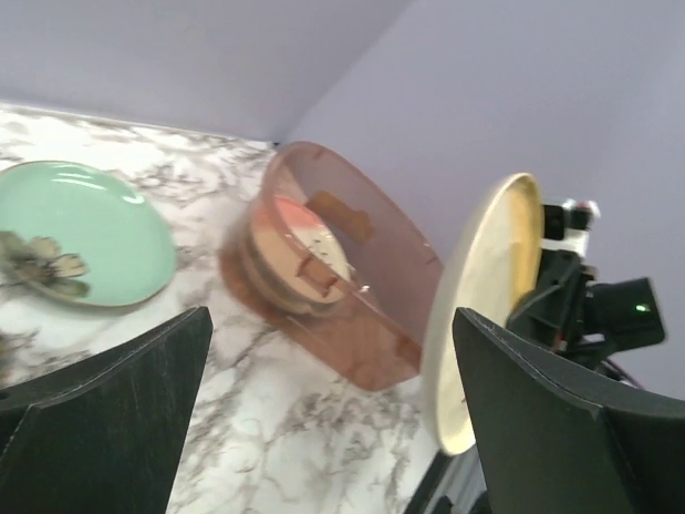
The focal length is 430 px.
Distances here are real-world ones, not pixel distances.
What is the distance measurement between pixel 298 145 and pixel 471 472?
2.170 ft

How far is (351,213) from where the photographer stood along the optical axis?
2.754 ft

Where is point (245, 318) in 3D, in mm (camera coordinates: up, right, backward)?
(-87, -137, -611)

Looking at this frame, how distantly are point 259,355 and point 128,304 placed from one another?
0.613ft

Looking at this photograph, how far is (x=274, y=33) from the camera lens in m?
0.699

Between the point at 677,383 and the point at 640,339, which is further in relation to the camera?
the point at 677,383

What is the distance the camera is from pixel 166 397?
0.379ft

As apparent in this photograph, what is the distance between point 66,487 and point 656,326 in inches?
18.32

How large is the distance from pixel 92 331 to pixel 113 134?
32.4 centimetres

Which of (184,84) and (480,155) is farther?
(480,155)

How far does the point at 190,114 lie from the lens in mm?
758

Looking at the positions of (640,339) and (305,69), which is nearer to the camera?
(640,339)

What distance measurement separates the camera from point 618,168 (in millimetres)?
692

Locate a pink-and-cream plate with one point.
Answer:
(303, 242)

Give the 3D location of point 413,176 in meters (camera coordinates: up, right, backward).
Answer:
(0.161, 0.143, -0.871)

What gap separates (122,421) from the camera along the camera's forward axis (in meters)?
0.094

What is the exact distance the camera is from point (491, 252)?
30.1cm

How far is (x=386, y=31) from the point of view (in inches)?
33.62
